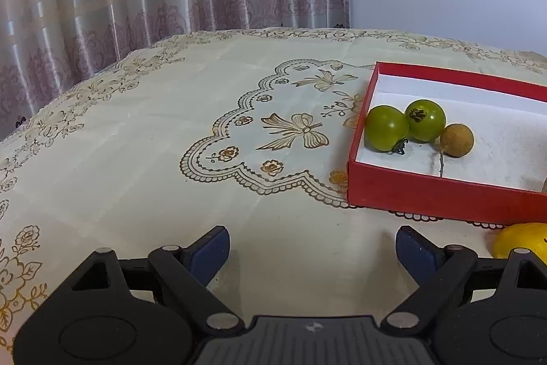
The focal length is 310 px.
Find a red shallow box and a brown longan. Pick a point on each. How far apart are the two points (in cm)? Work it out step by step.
Red shallow box: at (472, 198), depth: about 16.1 cm
Brown longan: at (456, 139), depth: about 21.6 cm
Difference in the image plane: about 4.1 cm
Depth difference = 21.6 - 16.1 = 5.5 cm
Straight-line distance = sqrt(difference in the image plane^2 + depth difference^2) = sqrt(4.1^2 + 5.5^2) = 6.9 cm
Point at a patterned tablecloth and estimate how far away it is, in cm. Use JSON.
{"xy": [193, 138], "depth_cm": 27.0}
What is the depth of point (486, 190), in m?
0.15
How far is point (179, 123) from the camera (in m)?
0.30
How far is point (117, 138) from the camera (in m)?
0.28
